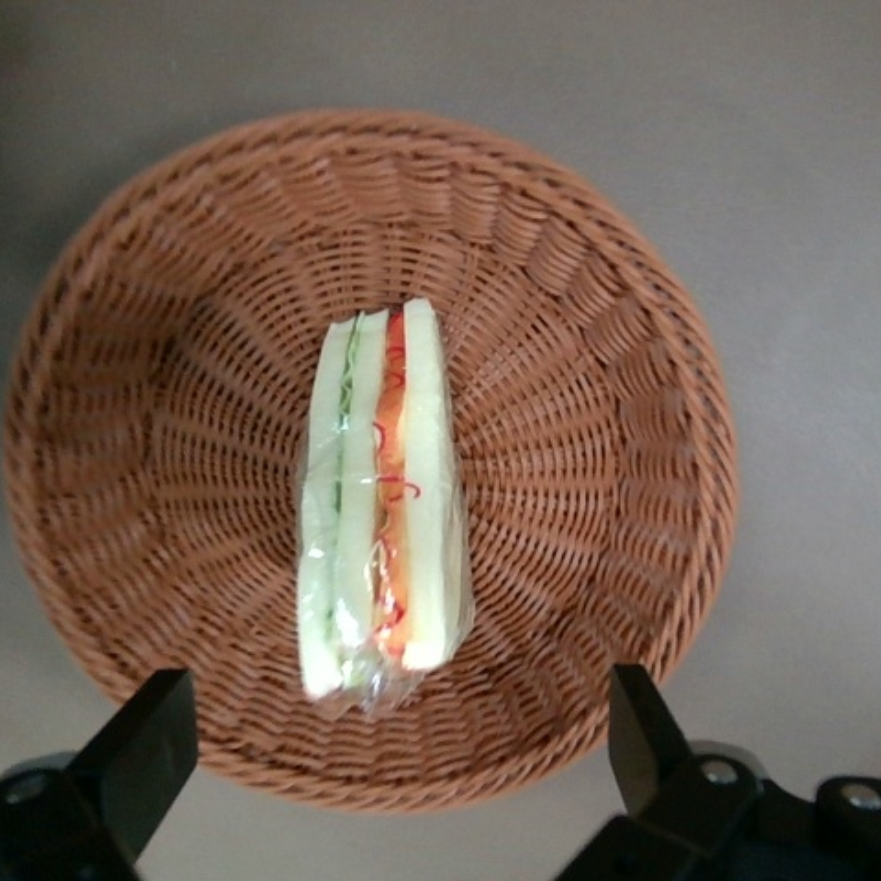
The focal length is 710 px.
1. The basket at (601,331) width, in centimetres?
Maybe 29.3 centimetres.
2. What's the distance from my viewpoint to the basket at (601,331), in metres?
About 0.301 metres.
